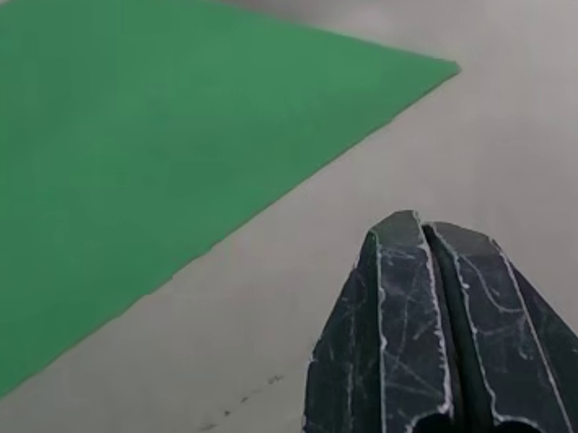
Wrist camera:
closer to camera (the spot at pixel x=412, y=284 vs the spot at pixel x=44, y=363) ... The spot at pixel x=412, y=284
the spot at pixel x=474, y=355 to the spot at pixel x=495, y=188 straight line ... 89mm
the spot at pixel x=495, y=188 range from camera ... 144mm
the spot at pixel x=474, y=355 depth estimate ... 63mm
range offset the spot at pixel x=359, y=17 behind the spot at pixel x=375, y=259 ... 104mm
camera-to-spot at pixel x=331, y=31 distance ... 179mm
